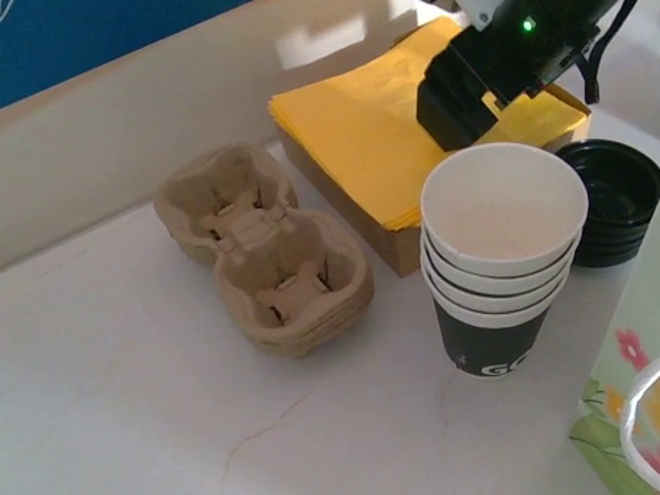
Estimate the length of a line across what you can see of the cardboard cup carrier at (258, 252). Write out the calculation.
Actual size ≈ 9.2 cm
Opposite edges: (218, 282), (315, 211)
Size in pixels = √((315 - 218)² + (282 - 211)²) = 120 px
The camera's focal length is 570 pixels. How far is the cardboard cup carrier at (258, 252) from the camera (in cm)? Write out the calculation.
Distance = focal length × actual size / size in pixels = 570 × 9.2 / 120 = 43.7 cm
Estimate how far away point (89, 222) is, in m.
0.596
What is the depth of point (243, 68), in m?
0.556
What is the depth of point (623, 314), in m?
0.253
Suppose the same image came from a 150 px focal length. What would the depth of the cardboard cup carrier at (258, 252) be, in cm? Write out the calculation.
Distance = focal length × actual size / size in pixels = 150 × 9.2 / 120 = 11.5 cm
